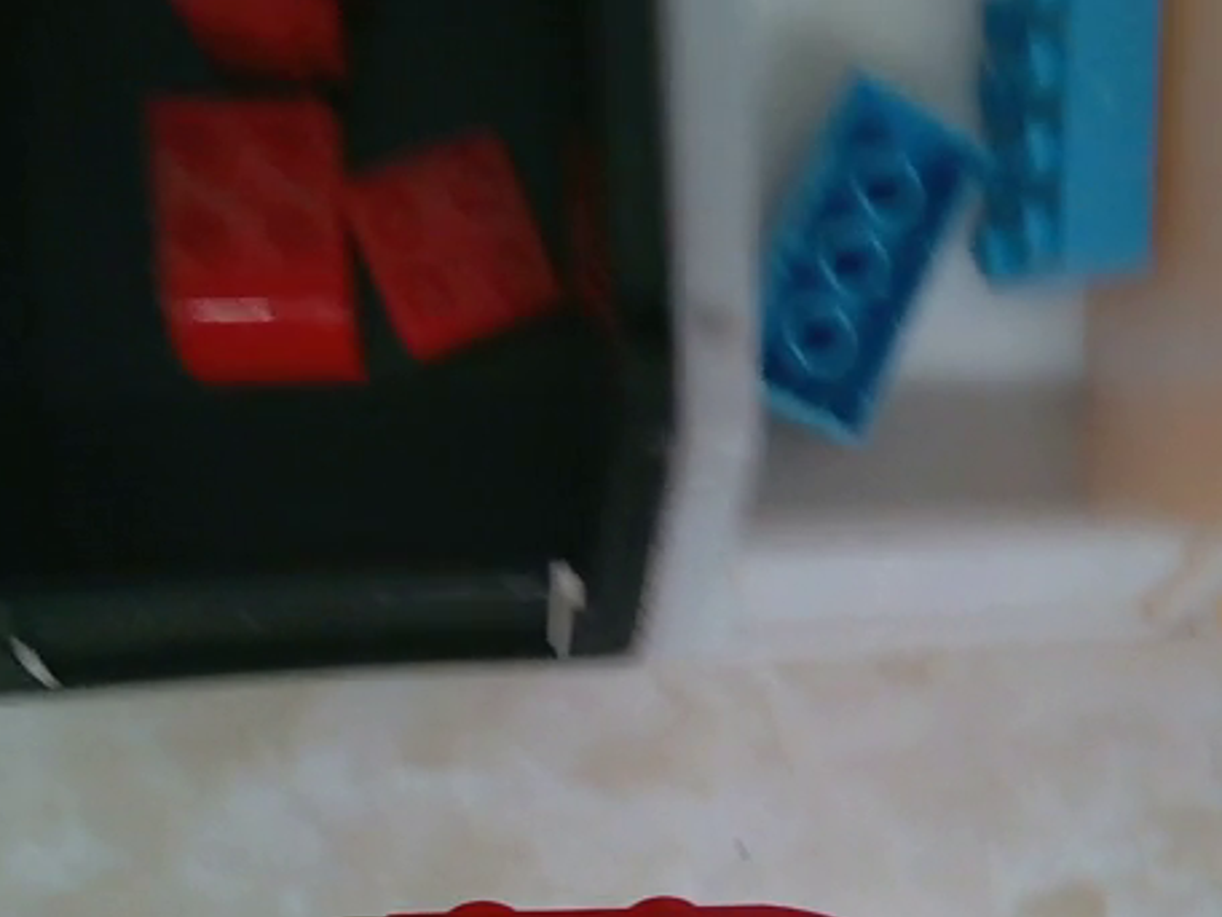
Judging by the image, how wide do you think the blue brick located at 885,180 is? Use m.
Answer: 0.031 m
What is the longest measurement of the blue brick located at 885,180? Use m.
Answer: 0.066 m
